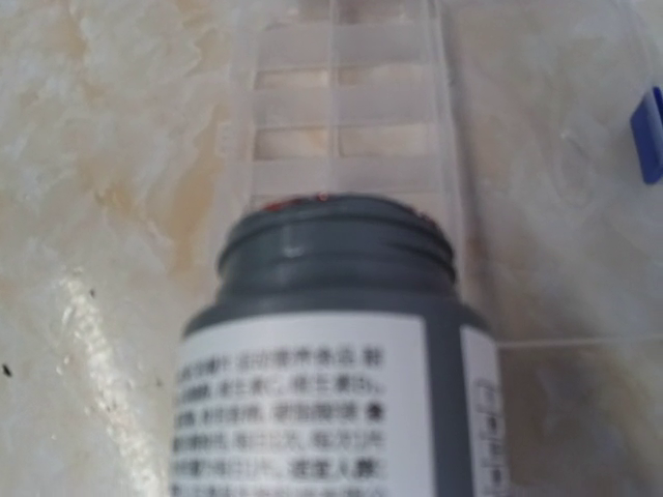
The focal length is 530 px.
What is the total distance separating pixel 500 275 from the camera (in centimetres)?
14.9

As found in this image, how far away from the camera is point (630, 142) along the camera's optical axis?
0.16m

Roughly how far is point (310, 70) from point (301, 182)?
0.05 metres

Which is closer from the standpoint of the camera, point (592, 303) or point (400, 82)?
point (592, 303)

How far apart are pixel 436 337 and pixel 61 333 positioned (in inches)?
5.52

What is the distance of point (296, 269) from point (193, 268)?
9.8cm

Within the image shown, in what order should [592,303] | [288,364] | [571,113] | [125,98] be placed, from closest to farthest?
[288,364] < [592,303] < [571,113] < [125,98]

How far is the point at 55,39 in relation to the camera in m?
0.21

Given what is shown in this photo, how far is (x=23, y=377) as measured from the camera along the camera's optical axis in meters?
0.16

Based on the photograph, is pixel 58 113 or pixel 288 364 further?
pixel 58 113

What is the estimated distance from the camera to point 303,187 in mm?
167

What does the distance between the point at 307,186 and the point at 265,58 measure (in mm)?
58

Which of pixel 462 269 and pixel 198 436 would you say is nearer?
pixel 198 436

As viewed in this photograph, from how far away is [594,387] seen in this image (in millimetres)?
134

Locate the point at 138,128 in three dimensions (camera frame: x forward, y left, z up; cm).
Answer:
(18.5, 6.9, 4.4)

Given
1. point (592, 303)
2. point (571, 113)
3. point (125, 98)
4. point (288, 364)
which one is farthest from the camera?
point (125, 98)

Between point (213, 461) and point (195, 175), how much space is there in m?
0.13

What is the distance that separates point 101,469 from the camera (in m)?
0.14

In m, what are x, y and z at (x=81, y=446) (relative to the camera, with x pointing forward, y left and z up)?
(0.147, 0.075, -0.060)

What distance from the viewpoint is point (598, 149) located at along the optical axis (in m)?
0.16

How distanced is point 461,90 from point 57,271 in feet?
0.50

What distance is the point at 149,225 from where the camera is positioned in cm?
17.0

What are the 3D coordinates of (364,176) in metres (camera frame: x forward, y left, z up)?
(0.166, -0.012, 0.023)
